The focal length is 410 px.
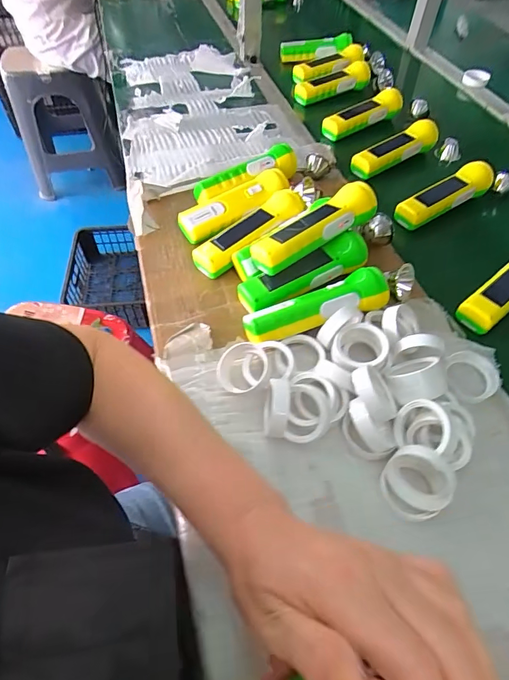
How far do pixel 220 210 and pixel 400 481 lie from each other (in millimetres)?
383

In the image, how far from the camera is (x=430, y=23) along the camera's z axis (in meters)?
0.86

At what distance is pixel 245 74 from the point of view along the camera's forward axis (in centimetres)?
73.9

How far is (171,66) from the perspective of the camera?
0.84 m

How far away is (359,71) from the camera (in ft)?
2.31

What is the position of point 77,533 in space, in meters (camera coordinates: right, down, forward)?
(-0.089, 0.097, 0.205)

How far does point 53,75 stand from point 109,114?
0.857 ft

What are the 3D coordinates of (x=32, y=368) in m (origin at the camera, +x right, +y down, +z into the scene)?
(-0.160, 0.021, 0.294)

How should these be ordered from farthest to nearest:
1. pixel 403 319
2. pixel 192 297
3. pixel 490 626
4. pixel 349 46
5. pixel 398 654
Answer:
pixel 349 46, pixel 192 297, pixel 403 319, pixel 490 626, pixel 398 654

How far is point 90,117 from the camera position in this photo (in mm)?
1510

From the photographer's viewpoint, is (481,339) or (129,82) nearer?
(481,339)

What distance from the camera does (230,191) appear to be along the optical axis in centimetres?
55.0

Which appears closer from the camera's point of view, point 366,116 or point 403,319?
point 403,319

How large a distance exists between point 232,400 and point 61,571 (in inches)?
9.19

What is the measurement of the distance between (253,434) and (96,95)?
1.53m

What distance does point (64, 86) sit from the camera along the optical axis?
1332mm

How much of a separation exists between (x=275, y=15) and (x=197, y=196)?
663mm

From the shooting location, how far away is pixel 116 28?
957 millimetres

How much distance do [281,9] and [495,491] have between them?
1044 mm

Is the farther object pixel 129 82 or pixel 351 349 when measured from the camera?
pixel 129 82

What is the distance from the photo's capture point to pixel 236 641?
0.981 ft

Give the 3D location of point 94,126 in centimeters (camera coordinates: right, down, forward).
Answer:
(-59.2, -78.9, 151.2)

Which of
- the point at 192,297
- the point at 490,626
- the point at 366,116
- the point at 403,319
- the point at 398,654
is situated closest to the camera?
the point at 398,654
